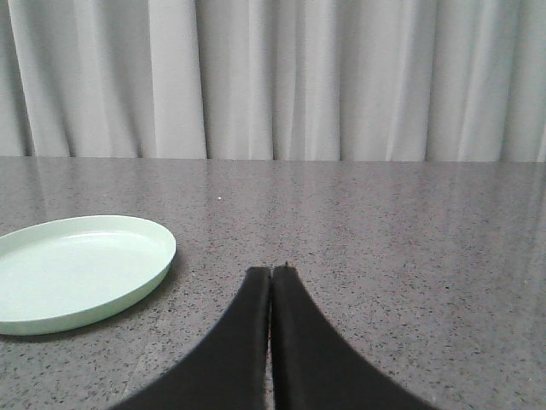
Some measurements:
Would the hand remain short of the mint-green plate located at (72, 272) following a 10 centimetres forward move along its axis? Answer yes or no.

Yes

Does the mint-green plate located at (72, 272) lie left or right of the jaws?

Left

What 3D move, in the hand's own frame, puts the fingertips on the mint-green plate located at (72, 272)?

17.4 centimetres to the left, 13.2 centimetres down and 22.5 centimetres forward

